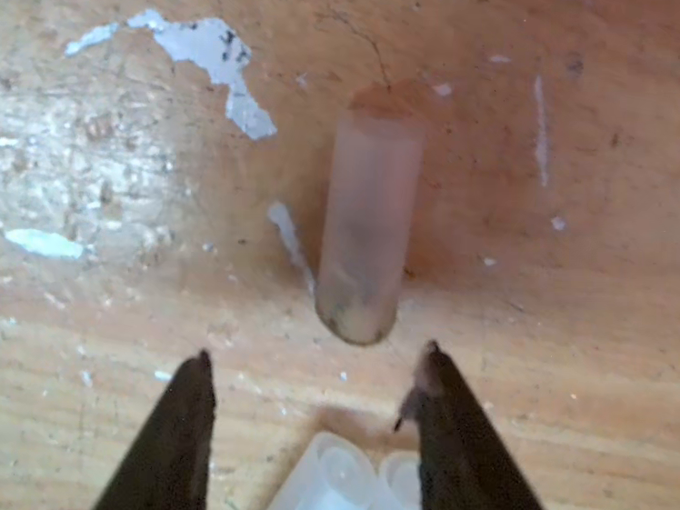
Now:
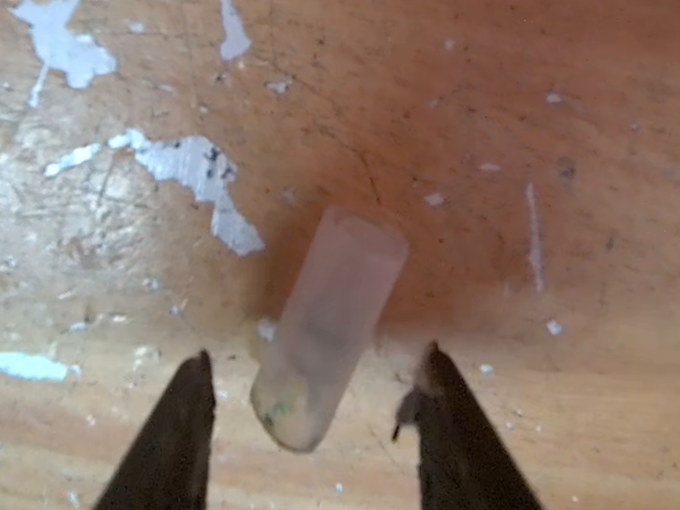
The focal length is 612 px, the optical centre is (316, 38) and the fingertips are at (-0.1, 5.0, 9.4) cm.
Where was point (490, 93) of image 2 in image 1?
out of view
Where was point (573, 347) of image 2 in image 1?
[575, 244]
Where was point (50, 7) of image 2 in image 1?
out of view
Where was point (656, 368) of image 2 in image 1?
[657, 268]
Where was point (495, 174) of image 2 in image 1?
[504, 65]
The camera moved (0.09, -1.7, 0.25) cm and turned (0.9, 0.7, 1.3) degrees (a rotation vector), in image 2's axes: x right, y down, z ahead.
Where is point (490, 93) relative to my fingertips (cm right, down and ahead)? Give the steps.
In image 1: out of view, so can't triangulate
Depth ≈ 10.6 cm
Right of the camera = (x - centre x) × depth / focal length = (490 - 316) × 10.6 / 612 = 3.0 cm
Down from the camera = (y - centre y) × depth / focal length = (93 - 38) × 10.6 / 612 = 1.0 cm
From the fingertips = (right, down, depth) - fingertips = (3.0, 1.0, 10.6) - (-0.1, 5.0, 9.4) = (3.1, -4.0, 1.2) cm
Between the fingers? no
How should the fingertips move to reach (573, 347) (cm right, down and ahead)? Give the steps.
In image 1: (575, 244)
Lens distortion: small
With the camera's turn undone = (575, 244) rotated by (-0.9, -0.7, -1.3) degrees = (572, 248)
Parallax in y = 248 - 347 = -99 px
Pixels from centre = 248 - 38 = 210 px
Depth = (focal length × move down - pixels from centre × move ahead) / parallax = (612 × (-1.7) - 210 × 0.25) / (-99) = (-1040.4 - 52.5) / (-99) = -1092.9 / (-99) = 11.0 cm
Right of the camera ≈ 4.6 cm
Down from the camera ≈ 5.2 cm
From the fingertips = (right, down, depth) - fingertips = (4.6, 5.2, 11.0) - (-0.1, 5.0, 9.4) = (4.7, 0.2, 1.6) cm
Between the fingers? maybe
